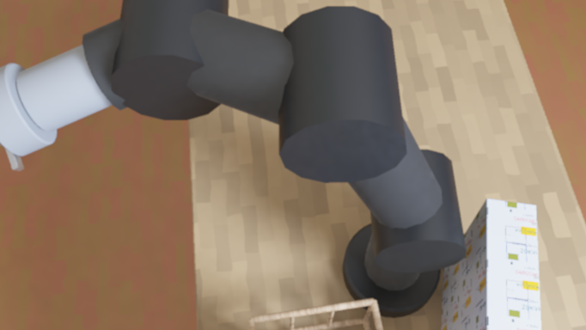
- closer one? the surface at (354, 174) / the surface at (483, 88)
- the surface at (354, 174)
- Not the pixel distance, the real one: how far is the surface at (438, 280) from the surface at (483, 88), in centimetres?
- 35.9 centimeters
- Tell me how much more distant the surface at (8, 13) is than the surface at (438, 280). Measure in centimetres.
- 132.9 centimeters
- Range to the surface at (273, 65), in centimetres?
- 51.5 centimeters
